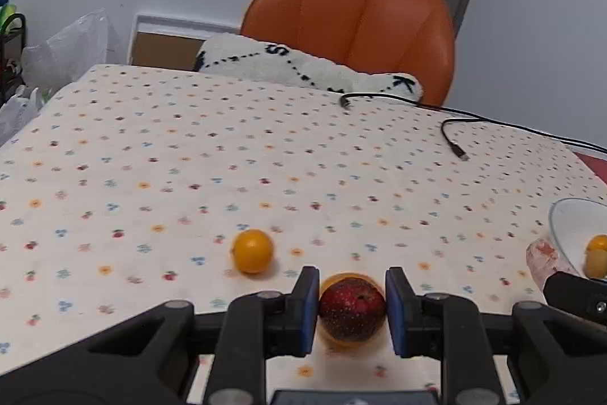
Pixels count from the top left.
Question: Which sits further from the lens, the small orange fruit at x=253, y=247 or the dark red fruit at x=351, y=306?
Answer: the small orange fruit

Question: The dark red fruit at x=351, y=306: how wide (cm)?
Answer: approximately 2.2 cm

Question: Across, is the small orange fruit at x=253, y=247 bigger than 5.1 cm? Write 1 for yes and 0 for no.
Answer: 0

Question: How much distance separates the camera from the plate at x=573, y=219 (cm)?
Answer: approximately 35.4 cm

